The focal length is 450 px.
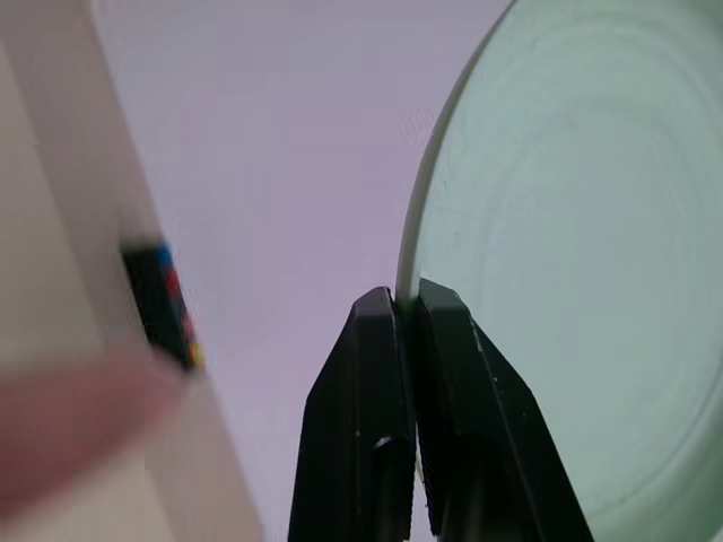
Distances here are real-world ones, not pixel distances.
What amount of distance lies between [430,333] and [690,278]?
139 millimetres

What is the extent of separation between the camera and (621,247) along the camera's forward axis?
0.14 m

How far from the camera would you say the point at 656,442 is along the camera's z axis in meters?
0.15

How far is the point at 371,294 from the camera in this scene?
8.5 cm

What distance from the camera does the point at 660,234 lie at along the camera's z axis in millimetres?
150

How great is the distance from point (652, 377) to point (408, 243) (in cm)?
12.2

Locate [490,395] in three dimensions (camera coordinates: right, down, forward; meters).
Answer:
(0.020, 0.018, 0.065)

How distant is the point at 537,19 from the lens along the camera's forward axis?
108mm

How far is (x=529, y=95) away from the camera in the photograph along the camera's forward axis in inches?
4.62

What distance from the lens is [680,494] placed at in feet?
0.51

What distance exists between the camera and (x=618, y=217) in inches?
5.53

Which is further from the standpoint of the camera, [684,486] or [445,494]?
[684,486]

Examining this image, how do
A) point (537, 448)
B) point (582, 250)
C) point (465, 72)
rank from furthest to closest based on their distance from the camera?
point (582, 250), point (465, 72), point (537, 448)

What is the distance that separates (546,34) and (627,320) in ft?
0.30

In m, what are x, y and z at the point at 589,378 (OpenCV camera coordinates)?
(0.073, 0.034, 0.138)

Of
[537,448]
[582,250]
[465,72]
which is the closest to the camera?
[537,448]

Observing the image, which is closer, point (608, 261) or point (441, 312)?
point (441, 312)

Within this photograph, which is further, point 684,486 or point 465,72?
point 684,486

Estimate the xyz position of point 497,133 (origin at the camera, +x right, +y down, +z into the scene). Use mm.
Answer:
(37, -36, 115)

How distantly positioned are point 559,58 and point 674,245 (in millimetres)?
83

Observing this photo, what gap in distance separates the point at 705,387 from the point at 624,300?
0.06m

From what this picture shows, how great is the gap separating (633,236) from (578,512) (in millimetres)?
116

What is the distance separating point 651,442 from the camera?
15.3cm
